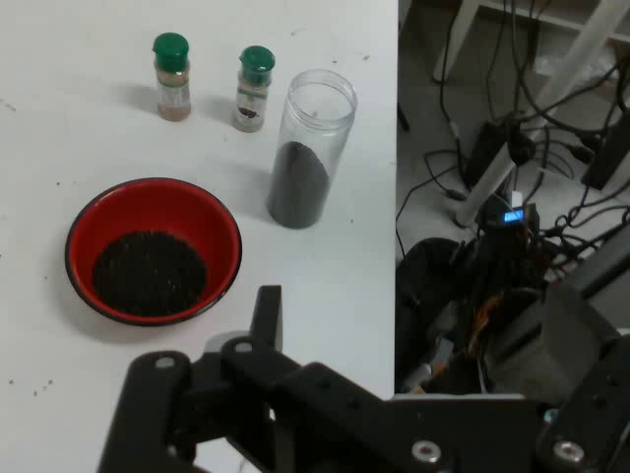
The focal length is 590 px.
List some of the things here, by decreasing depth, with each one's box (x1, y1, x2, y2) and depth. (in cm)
black cable: [423, 150, 466, 201], 141.9 cm
green-capped spice jar: [233, 45, 276, 132], 63.2 cm
green-capped spice jar: [153, 33, 191, 121], 62.0 cm
red bowl: [65, 177, 242, 325], 60.2 cm
clear plastic jar: [267, 70, 357, 229], 52.7 cm

